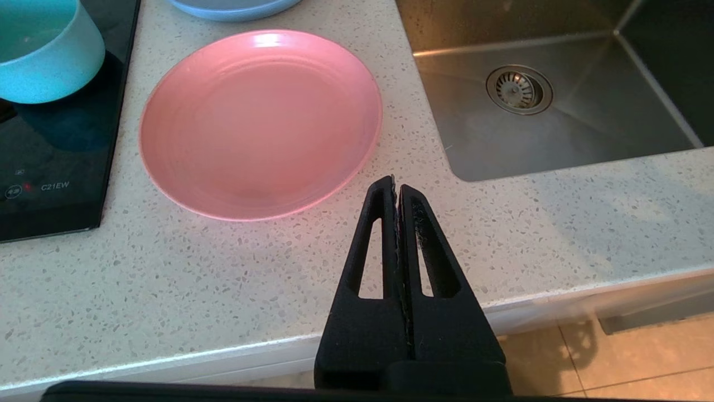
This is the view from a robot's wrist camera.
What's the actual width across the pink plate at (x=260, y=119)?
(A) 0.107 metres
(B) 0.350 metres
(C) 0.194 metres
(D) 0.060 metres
C
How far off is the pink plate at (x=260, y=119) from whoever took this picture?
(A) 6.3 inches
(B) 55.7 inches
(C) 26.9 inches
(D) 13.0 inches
D
